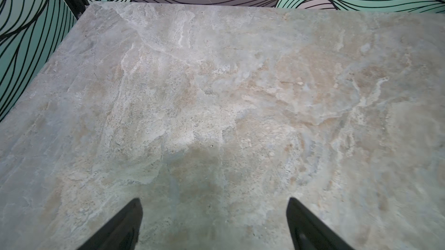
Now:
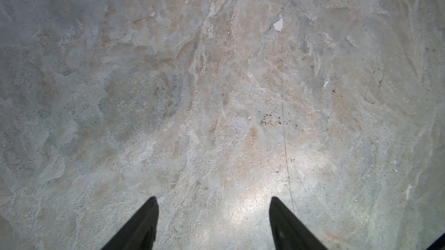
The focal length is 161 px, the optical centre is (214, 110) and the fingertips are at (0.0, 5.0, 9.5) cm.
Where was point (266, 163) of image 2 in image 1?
out of view
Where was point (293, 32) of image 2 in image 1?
out of view
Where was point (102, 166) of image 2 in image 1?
[195, 200]
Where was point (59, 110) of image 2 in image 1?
[186, 117]
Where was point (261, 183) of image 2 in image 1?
out of view
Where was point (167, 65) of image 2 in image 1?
[306, 128]
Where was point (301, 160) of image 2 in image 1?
out of view
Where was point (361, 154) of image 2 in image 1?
out of view
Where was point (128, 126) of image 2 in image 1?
[245, 169]
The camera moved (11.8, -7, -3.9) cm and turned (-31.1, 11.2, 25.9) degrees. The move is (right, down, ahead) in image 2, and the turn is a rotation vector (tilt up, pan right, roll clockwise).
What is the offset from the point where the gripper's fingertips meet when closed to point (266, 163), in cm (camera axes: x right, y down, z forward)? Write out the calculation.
Match in image 1: out of view, so can't triangulate
Estimated depth ≈ 23.3 cm
Right of the camera ≈ 7.5 cm
Down from the camera ≈ 7.2 cm
Offset = (right, down, depth) − fingertips = (7.5, 7.2, 23.3) − (0.0, 5.0, 9.5) = (7.5, 2.2, 13.8) cm
Between the fingers? no
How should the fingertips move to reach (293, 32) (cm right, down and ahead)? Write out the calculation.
Match in image 1: out of view, so can't triangulate
Estimated depth ≈ 24.5 cm
Right of the camera ≈ 12.0 cm
Down from the camera ≈ -11.2 cm
Offset = (right, down, depth) − fingertips = (12.0, -11.2, 24.5) − (0.0, 5.0, 9.5) = (12.0, -16.2, 15.0) cm
Between the fingers? no
